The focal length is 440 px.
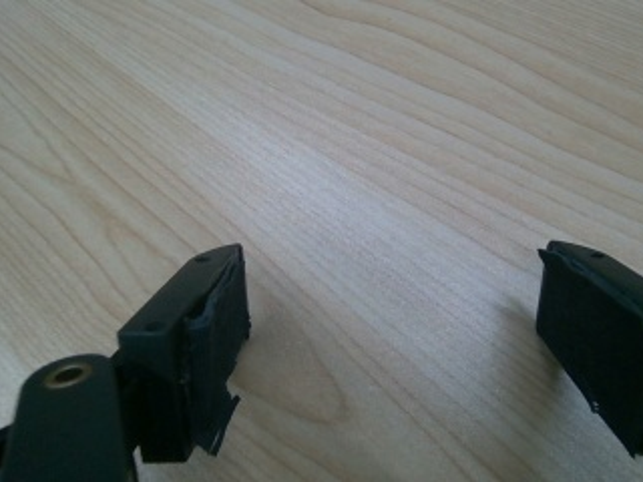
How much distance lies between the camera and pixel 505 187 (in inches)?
4.87

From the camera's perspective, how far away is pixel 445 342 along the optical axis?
104 mm

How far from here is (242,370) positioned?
0.343 feet

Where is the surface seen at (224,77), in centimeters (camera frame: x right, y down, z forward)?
(-3.4, -5.7, 15.5)

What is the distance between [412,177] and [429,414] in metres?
0.066

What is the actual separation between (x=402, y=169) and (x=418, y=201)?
12 mm

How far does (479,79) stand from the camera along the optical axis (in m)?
0.146

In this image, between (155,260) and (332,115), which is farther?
(332,115)

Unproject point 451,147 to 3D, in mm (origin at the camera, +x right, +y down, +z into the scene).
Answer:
(40, -29, 132)

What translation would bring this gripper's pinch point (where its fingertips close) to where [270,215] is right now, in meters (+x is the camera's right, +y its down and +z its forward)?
(-0.032, -0.014, 0.014)

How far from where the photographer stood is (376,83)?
0.487 feet

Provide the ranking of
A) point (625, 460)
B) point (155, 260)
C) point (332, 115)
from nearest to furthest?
1. point (625, 460)
2. point (155, 260)
3. point (332, 115)

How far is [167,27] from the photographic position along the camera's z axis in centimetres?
17.1

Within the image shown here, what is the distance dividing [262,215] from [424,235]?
46 mm

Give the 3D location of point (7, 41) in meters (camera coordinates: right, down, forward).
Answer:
(-0.117, -0.075, 0.172)

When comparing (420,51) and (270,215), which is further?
(420,51)

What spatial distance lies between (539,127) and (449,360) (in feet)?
0.270

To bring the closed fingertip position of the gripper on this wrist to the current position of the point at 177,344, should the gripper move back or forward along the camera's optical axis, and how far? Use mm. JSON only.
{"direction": "back", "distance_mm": 47}

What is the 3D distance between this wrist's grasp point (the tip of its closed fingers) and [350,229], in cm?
1.7

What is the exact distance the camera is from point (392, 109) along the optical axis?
142mm

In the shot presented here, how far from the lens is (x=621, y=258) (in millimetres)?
110

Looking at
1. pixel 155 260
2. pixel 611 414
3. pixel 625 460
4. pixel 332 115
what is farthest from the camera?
pixel 332 115

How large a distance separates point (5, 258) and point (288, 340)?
81 millimetres

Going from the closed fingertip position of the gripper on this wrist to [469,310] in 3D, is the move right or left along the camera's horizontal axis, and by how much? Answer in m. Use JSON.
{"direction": "right", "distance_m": 0.019}

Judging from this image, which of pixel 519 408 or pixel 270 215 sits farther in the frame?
pixel 270 215

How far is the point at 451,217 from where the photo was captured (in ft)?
0.394

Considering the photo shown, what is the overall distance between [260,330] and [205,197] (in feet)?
0.145
